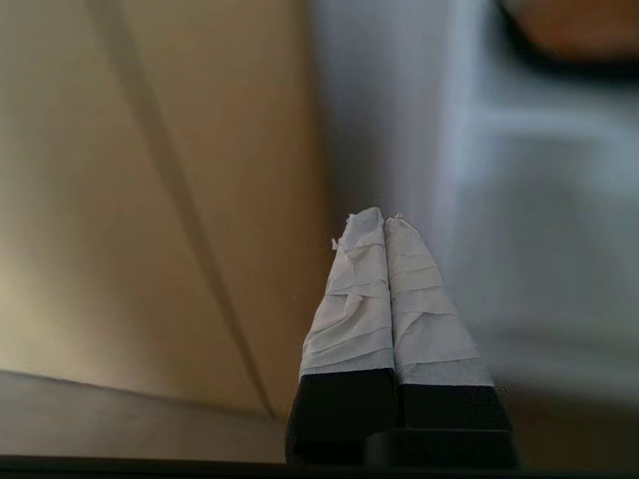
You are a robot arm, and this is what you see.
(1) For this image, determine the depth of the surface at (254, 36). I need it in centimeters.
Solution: 34.3 cm
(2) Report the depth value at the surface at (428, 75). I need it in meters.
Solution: 0.445 m
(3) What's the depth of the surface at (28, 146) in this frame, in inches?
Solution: 19.0 in
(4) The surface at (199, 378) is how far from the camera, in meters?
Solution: 0.804 m
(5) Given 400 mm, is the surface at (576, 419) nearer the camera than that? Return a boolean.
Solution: False
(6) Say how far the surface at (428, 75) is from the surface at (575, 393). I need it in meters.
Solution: 0.700 m
